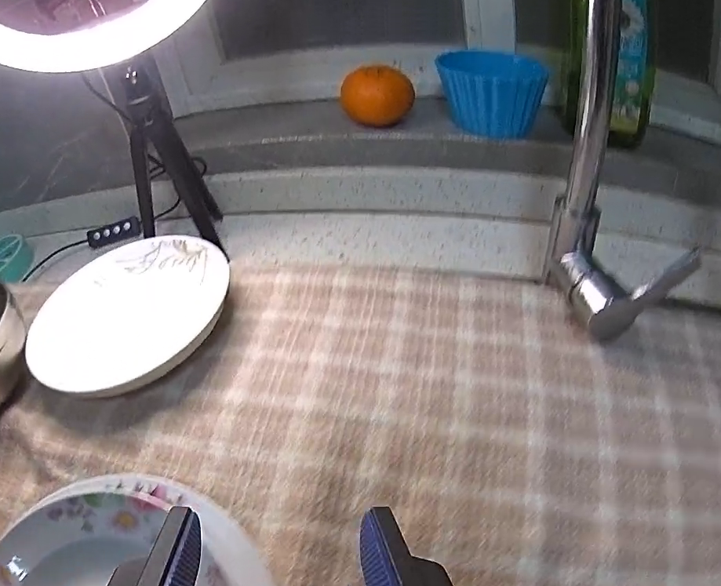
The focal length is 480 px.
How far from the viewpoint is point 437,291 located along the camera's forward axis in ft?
1.216

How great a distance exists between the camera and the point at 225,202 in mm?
534

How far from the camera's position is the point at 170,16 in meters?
0.319

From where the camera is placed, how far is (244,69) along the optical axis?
1.826 ft

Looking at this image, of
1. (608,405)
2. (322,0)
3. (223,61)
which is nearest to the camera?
(608,405)

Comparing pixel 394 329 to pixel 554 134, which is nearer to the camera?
pixel 394 329

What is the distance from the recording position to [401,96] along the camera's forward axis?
45.5 cm

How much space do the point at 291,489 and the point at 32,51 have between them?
0.402 m

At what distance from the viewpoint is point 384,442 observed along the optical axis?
27.8 cm

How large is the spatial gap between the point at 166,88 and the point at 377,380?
495mm

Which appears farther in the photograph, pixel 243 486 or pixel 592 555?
pixel 243 486

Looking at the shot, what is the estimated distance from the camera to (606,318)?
30.2 centimetres

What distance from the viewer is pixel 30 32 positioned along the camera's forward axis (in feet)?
0.968

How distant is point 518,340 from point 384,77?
28.5 cm

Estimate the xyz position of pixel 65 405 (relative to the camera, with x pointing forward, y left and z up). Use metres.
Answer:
(0.312, 0.223, -0.079)

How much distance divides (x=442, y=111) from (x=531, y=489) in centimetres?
40.6

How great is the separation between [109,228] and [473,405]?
0.468m

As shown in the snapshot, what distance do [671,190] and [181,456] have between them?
0.528m

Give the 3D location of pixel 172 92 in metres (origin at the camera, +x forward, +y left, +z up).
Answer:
(0.573, 0.232, 0.278)

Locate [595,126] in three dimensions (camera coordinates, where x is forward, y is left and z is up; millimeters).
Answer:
(276, -153, 113)

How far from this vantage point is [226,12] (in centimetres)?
51.3

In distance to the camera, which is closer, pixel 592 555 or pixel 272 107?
pixel 592 555

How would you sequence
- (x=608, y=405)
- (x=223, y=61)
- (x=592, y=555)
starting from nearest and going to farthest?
(x=592, y=555) < (x=608, y=405) < (x=223, y=61)
